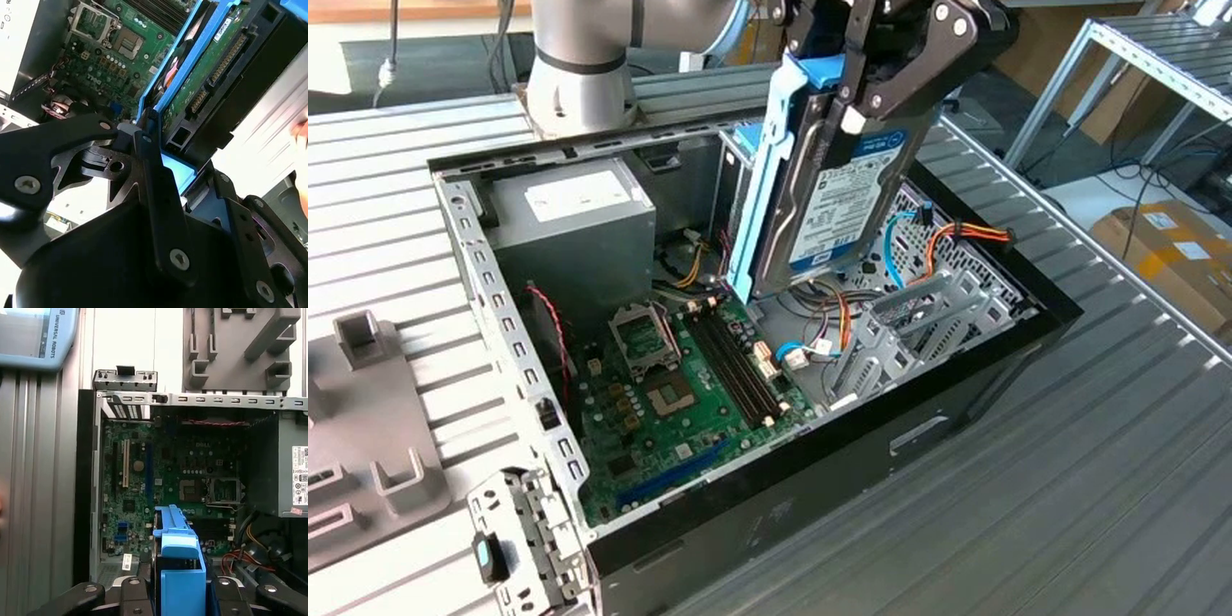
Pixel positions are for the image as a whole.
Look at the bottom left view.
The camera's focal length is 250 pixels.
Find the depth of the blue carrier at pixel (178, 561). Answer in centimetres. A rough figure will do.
12 centimetres
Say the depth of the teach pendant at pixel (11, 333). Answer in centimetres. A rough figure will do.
46 centimetres
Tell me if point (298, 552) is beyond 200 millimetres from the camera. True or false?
true
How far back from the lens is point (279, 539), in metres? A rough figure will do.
0.47 metres
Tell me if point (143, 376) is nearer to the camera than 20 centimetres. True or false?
false
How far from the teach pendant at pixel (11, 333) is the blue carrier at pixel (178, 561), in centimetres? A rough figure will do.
51 centimetres
